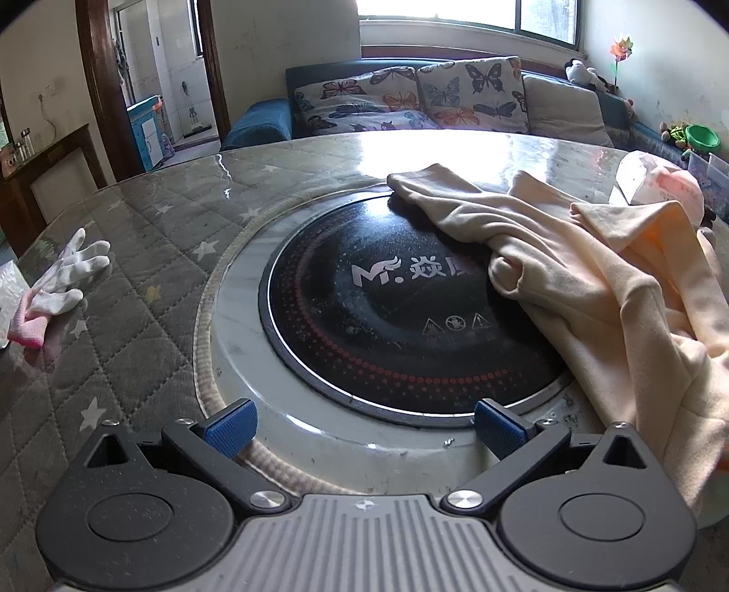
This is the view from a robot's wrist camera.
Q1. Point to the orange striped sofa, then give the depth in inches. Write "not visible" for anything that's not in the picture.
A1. not visible

